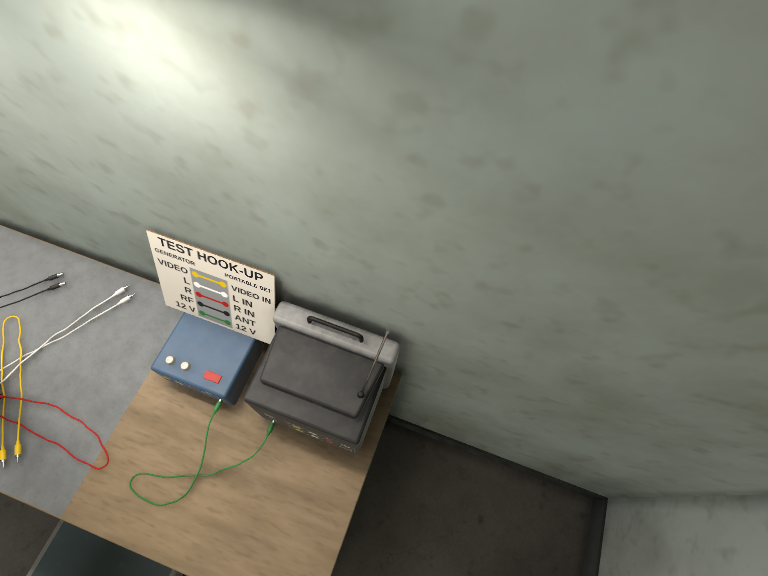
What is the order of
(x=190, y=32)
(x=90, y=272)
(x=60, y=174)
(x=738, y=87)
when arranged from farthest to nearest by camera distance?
(x=90, y=272), (x=60, y=174), (x=190, y=32), (x=738, y=87)

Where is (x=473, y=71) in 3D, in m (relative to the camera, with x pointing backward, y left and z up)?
(-0.382, -0.076, 0.184)

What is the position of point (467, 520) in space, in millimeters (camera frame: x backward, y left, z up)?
(-1742, -324, -902)

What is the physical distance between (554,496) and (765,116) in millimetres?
1797

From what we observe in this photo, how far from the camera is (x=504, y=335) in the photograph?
2.639ft

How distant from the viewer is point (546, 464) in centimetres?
158.7

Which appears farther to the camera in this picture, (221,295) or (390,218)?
(221,295)

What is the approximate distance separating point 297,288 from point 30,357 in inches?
30.21

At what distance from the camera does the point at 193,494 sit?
1.037 m

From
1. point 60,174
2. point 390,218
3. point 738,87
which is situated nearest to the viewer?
point 738,87

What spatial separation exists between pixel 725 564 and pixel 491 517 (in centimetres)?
80.9

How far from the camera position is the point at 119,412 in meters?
1.106

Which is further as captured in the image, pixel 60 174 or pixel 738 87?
pixel 60 174

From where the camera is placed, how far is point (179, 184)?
0.743 meters

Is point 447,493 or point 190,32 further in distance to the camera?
point 447,493

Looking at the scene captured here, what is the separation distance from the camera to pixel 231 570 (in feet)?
3.204

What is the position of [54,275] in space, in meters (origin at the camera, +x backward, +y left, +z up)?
(-1.241, 0.910, 0.035)

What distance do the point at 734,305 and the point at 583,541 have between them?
1.586 m

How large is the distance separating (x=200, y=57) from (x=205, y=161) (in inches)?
7.72

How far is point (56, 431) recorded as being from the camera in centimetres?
108.0

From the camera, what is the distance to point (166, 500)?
1028 mm

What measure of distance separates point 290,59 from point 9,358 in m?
1.191

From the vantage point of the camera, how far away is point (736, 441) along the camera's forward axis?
33.37 inches
